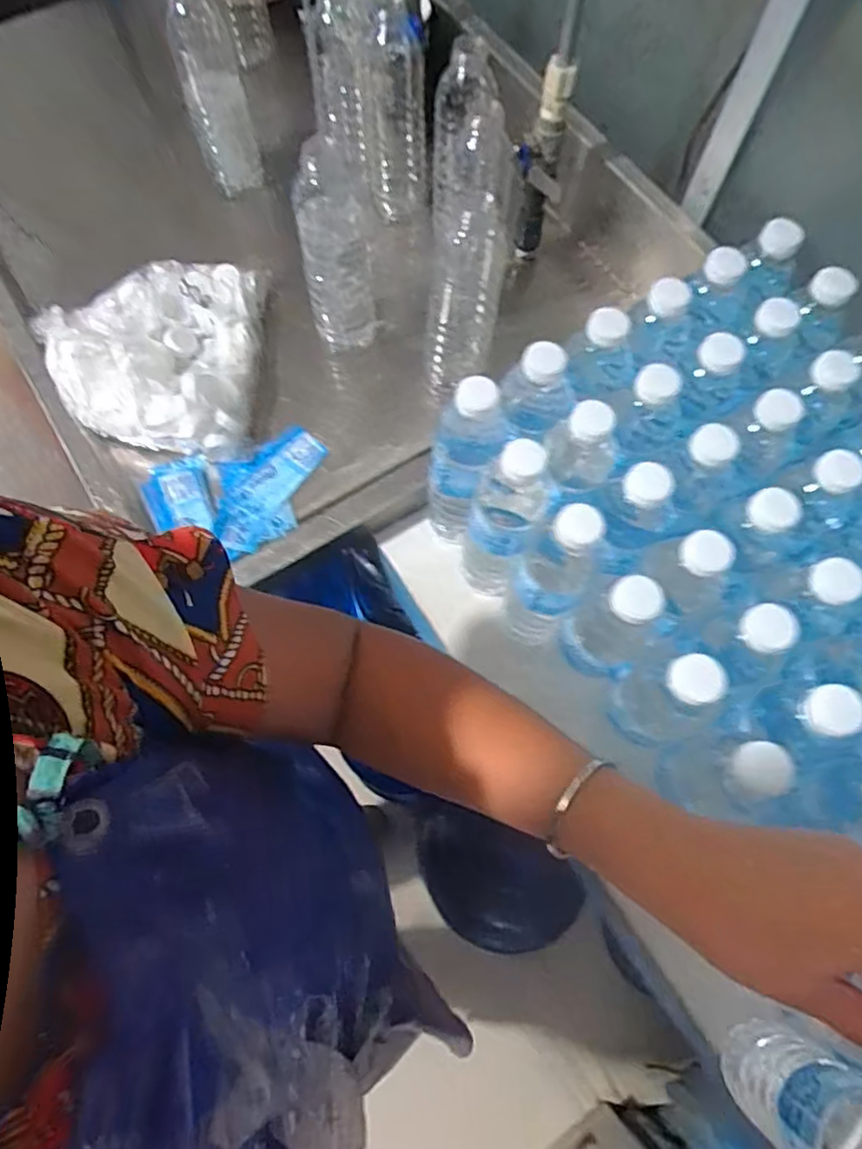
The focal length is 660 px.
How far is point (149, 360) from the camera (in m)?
0.607
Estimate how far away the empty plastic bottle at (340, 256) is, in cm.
59.7
